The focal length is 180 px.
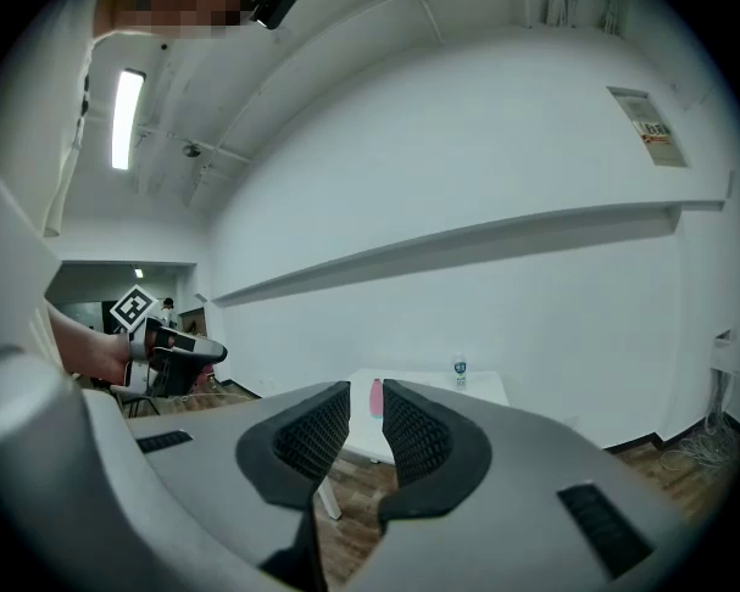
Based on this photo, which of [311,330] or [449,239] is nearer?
[449,239]

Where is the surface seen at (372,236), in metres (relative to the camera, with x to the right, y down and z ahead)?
(0.014, -0.329, 0.996)

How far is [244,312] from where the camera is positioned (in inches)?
84.44

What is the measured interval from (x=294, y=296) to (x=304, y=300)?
0.457ft

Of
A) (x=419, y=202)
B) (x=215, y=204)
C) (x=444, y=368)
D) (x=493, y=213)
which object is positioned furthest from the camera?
(x=215, y=204)

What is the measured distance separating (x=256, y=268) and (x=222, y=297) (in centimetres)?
127.7

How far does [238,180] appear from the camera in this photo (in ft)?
6.278

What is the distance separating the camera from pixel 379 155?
37.19 inches

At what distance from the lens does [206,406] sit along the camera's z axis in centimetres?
184.1

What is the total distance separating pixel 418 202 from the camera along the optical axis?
0.864m

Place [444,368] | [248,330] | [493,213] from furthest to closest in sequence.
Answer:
[248,330]
[444,368]
[493,213]

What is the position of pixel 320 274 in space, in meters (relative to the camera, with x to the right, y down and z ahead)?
(-0.393, -0.167, 1.413)

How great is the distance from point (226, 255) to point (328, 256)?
192.0 centimetres

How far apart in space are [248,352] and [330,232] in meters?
2.130

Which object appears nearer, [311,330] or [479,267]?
[479,267]

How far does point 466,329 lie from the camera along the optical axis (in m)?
0.923

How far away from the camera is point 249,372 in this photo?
2236 millimetres

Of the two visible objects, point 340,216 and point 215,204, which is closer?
point 340,216

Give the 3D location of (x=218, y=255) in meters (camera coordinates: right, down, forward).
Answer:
(-2.237, -0.597, 2.232)

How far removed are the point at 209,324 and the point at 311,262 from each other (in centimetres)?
286.3

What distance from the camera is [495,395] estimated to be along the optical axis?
25.00 inches

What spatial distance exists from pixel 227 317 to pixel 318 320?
216.2 cm

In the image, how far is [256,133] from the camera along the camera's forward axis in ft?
4.624
